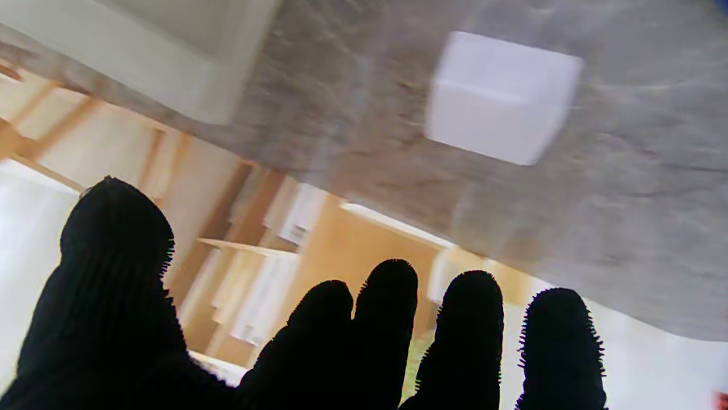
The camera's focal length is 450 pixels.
[request] Point (238,317) and point (509,72): which is further from the camera? Reply in plain English.
[reply] Of point (238,317) and point (509,72), the camera is farther from point (238,317).
[request] Camera-wise, point (342,195) or point (416,17), which is closer? Reply in plain English.
[reply] Of point (342,195) and point (416,17), the one in front from the camera's view is point (416,17).
[request] Is the distance from the camera to point (18,24) greater than the distance to point (680,307)?
[reply] No.
